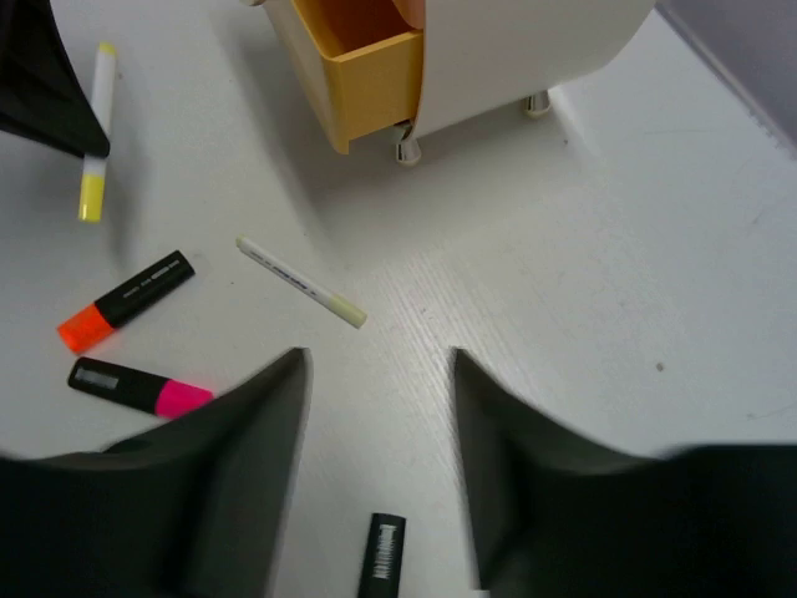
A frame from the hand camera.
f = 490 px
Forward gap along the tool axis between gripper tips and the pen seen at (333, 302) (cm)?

about 16.0 cm

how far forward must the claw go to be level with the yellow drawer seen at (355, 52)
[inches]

about 6.7 in

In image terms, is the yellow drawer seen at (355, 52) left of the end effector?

yes

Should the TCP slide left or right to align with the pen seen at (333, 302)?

left

